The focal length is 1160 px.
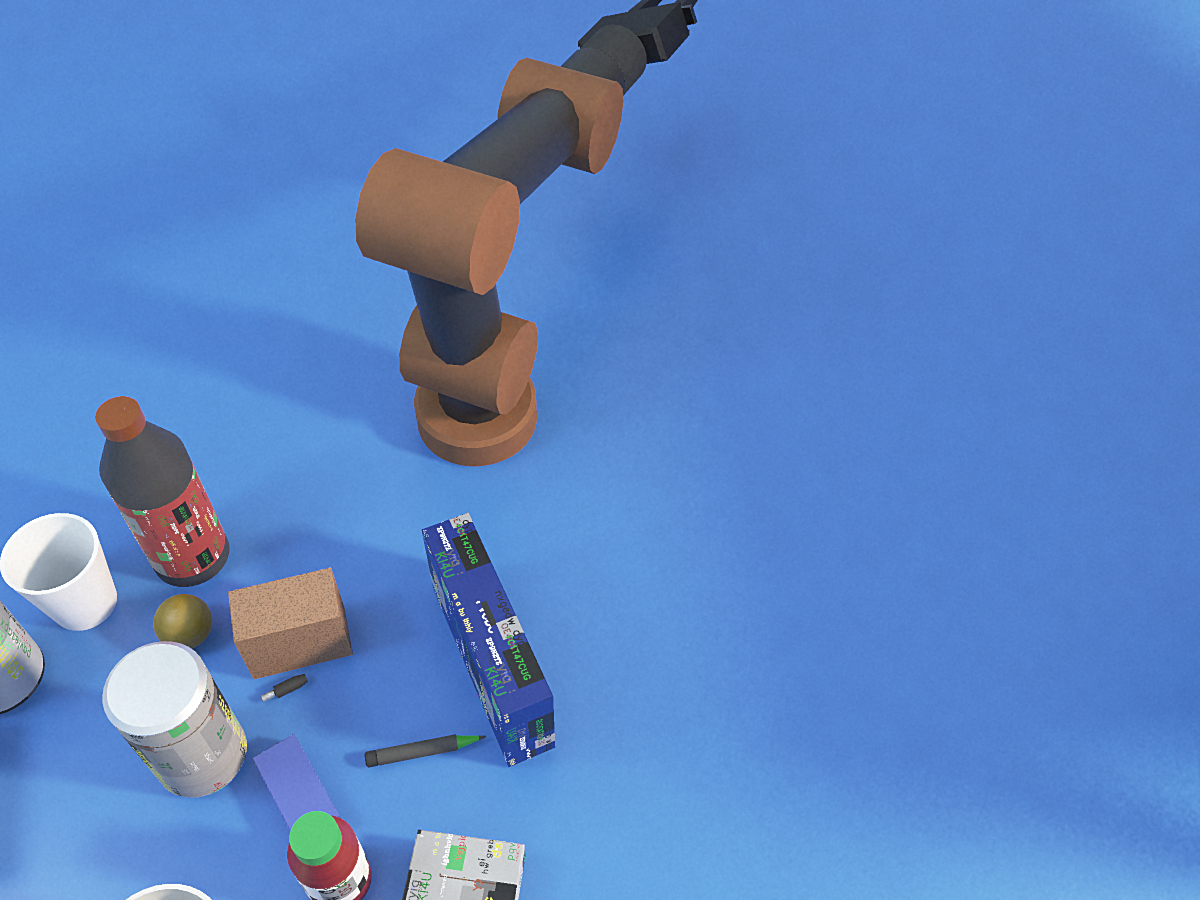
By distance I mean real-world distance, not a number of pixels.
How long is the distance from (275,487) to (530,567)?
0.233 m

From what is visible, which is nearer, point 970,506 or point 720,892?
point 720,892

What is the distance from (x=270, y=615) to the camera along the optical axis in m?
0.846

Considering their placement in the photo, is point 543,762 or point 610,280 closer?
point 543,762

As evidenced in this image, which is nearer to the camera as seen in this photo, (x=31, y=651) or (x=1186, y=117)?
(x=31, y=651)

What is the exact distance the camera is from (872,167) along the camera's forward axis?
1.245 meters

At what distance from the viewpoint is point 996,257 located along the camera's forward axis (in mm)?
1167

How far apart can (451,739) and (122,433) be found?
12.46 inches

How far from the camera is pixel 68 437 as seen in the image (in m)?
1.017

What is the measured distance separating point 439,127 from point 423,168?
0.511 metres

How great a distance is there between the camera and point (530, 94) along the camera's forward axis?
0.996m

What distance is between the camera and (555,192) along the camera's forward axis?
121.4 cm

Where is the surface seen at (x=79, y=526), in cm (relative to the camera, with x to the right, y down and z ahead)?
(-39.6, 5.8, 88.3)

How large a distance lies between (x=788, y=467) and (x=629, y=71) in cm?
39.5

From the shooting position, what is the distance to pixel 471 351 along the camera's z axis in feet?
2.976

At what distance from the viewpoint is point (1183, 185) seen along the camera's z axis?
123.6 cm

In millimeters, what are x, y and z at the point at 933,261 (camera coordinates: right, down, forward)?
(334, -189, 1162)
